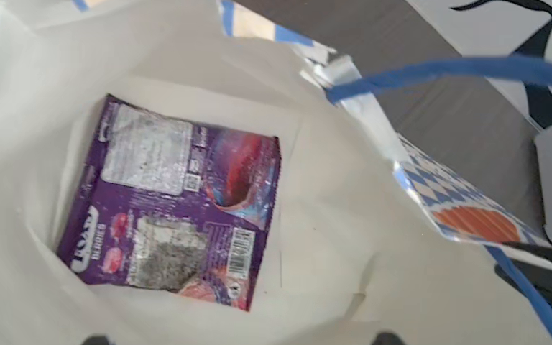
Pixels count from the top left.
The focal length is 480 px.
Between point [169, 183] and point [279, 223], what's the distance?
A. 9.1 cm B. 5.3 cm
A

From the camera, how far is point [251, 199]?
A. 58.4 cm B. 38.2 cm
B

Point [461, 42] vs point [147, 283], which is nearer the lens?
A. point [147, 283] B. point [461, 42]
A

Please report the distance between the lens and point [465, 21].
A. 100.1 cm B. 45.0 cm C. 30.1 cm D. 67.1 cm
D

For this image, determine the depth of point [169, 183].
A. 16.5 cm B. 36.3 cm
B

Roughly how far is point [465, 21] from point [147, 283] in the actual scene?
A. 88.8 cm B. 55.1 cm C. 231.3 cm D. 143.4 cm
B

